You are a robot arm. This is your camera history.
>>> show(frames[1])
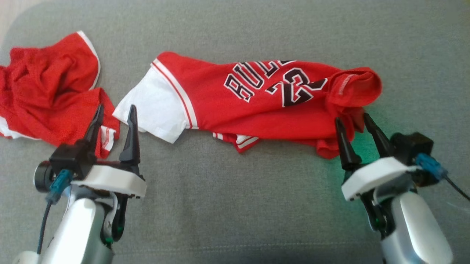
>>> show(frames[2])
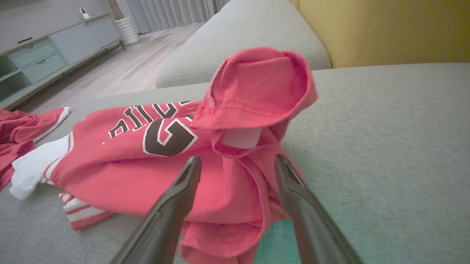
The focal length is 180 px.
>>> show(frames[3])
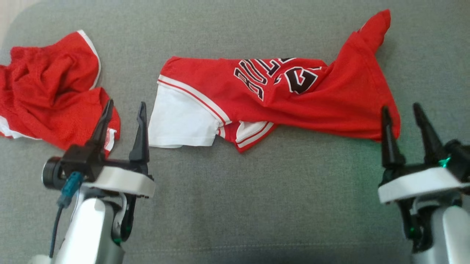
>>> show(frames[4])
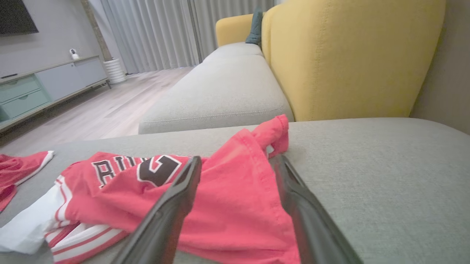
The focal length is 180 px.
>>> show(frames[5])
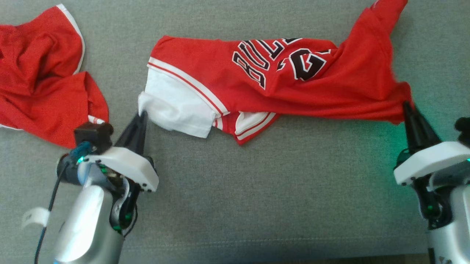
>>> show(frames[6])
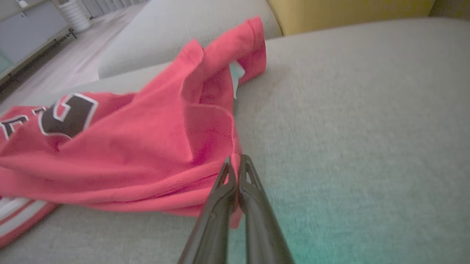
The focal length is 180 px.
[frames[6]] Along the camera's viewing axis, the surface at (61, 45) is 232 cm out.
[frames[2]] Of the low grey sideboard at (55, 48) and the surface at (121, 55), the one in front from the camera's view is the low grey sideboard at (55, 48).
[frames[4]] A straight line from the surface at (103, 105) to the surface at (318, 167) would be 252 cm long.
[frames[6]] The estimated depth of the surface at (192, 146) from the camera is 13 cm.
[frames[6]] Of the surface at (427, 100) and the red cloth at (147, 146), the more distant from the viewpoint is the surface at (427, 100).
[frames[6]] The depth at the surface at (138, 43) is 51 cm.
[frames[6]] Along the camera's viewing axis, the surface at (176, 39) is 48 cm out.
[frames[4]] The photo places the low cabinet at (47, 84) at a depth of 187 cm.
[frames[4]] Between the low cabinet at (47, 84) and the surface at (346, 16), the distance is 276 cm.
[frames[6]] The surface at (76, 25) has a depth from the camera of 245 cm.
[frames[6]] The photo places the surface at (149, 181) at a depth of 14 cm.
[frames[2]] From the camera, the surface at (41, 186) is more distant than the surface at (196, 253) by 11 cm.
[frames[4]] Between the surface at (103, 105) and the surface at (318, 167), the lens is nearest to the surface at (318, 167).
